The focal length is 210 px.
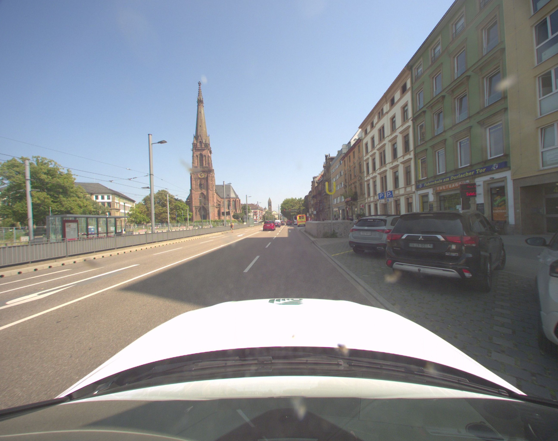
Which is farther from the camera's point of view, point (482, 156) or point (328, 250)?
point (482, 156)

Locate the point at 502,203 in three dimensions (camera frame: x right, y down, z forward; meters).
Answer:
(14.17, -1.02, 13.44)

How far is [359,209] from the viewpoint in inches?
1532

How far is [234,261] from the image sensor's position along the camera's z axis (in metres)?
8.02

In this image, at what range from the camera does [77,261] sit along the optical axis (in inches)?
403

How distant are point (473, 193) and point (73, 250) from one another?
80.5 ft

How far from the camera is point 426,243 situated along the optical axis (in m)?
4.29

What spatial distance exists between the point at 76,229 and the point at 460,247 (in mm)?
29746

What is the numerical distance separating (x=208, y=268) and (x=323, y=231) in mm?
11667

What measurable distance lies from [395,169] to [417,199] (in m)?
5.81

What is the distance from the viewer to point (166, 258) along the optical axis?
9423 mm

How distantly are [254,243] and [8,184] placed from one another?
240ft

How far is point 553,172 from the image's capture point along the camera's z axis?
10.5m

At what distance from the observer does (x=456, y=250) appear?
12.9ft

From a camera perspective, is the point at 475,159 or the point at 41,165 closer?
the point at 475,159

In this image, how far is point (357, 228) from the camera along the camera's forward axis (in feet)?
27.3

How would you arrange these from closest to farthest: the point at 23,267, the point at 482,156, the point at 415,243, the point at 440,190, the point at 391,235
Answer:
the point at 415,243
the point at 391,235
the point at 23,267
the point at 482,156
the point at 440,190

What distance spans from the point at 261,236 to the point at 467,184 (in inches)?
681

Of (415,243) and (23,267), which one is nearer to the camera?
(415,243)

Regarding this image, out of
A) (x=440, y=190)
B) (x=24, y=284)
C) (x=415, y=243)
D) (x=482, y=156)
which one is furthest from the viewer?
(x=440, y=190)

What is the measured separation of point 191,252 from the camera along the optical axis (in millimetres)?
11073

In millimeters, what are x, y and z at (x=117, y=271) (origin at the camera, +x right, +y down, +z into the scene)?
(-5589, 1743, 7037)

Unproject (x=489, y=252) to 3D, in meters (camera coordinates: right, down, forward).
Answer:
(3.95, 0.62, 3.99)
